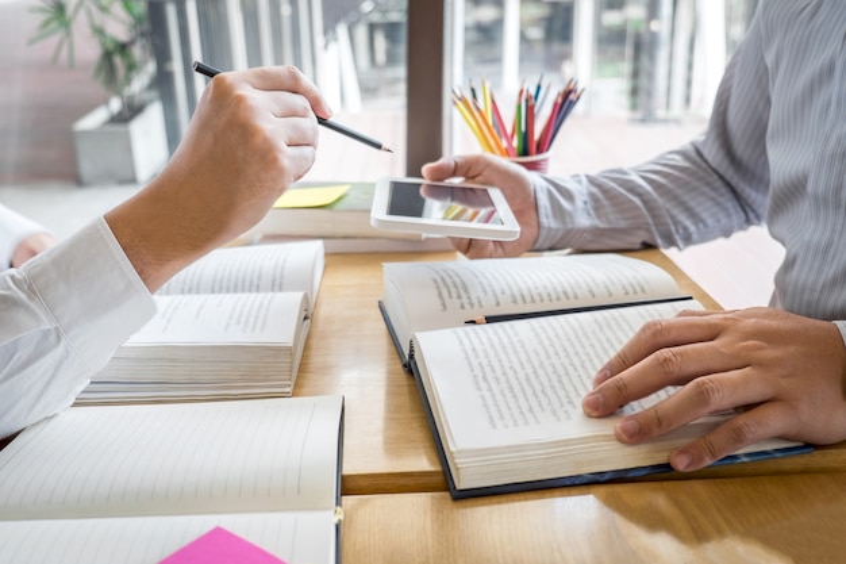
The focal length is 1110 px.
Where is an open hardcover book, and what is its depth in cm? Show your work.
Location: (533, 364)
Endpoints: (383, 311), (808, 449)
Span in the image = sqrt((808 - 383)**2 + (449 - 311)**2) = 447 px
Physical span ~ 29.7 cm
Depth = focal length * physical span / span in the image = 1110 * 29.7 / 447 = 73.8 cm
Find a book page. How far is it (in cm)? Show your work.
Location: (514, 287)
Endpoints: (387, 298), (670, 276)
Span in the image = sqrt((670 - 387)**2 + (298 - 276)**2) = 284 px
Physical span ~ 21.4 cm
Depth = focal length * physical span / span in the image = 1110 * 21.4 / 284 = 83.6 cm
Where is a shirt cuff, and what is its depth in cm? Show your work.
Location: (91, 292)
Endpoints: (68, 238), (116, 348)
Span in the image = sqrt((116 - 68)**2 + (348 - 238)**2) = 120 px
Physical span ~ 7.4 cm
Depth = focal length * physical span / span in the image = 1110 * 7.4 / 120 = 68.5 cm
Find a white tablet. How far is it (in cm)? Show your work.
Location: (442, 208)
Endpoints: (373, 200), (516, 221)
Span in the image = sqrt((516 - 373)**2 + (221 - 200)**2) = 145 px
Physical span ~ 11.4 cm
Depth = focal length * physical span / span in the image = 1110 * 11.4 / 145 = 87.3 cm
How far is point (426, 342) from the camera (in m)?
0.75
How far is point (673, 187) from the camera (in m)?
1.00
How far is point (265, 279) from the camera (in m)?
0.88
